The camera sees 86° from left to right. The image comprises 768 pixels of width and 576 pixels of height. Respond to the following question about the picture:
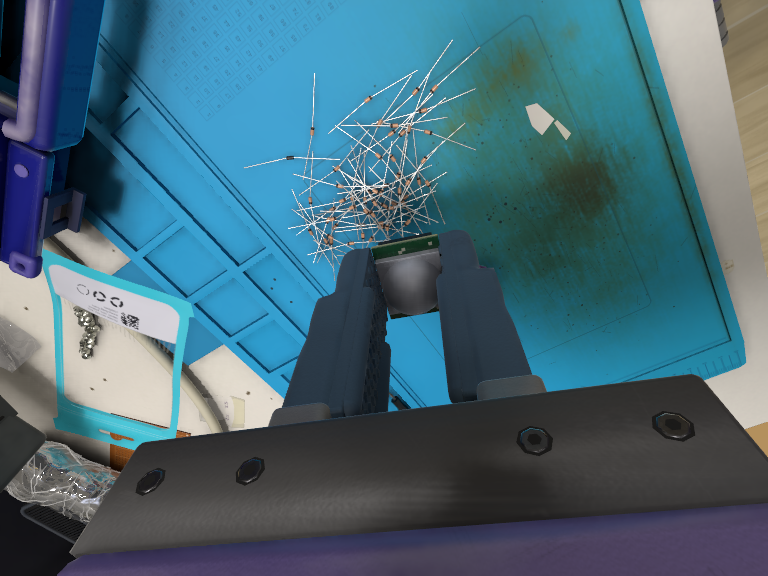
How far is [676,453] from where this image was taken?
0.05m

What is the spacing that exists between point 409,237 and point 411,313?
1.09 inches

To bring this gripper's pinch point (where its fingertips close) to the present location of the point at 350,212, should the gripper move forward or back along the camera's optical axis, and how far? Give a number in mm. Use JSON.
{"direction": "forward", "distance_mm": 86}

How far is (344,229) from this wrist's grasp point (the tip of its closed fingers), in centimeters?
10.2

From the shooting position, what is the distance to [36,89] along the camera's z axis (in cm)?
16.3

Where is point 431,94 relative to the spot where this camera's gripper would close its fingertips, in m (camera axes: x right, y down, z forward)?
(0.013, -0.091, 0.052)

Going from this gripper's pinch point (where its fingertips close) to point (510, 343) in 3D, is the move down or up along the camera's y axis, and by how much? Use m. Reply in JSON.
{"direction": "down", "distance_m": 0.018}

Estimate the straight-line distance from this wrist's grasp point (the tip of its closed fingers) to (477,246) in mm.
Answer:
107

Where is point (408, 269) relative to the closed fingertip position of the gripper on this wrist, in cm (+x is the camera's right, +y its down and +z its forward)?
(-0.2, -0.1, -1.2)

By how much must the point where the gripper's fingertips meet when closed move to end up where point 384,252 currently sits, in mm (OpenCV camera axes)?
(-10, -7, -6)

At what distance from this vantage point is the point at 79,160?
0.23 metres

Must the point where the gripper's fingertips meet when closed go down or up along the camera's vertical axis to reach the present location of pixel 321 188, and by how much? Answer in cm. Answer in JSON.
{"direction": "up", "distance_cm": 5.0}

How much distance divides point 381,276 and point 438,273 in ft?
0.07

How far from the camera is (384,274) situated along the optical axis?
14.8 cm

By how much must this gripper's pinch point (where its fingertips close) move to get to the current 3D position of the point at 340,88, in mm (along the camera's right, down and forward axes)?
(-32, -94, 52)

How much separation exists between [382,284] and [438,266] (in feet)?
0.07

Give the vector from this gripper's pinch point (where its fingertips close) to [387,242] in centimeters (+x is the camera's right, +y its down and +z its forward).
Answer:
(-0.9, -1.1, -0.3)

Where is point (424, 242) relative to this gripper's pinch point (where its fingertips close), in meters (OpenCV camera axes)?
(0.004, -0.010, -0.009)

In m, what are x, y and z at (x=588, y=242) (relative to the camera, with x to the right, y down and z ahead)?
(0.121, -0.027, 0.243)

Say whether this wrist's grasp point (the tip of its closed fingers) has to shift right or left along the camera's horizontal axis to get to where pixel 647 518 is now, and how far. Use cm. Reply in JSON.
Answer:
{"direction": "right", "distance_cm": 1.9}
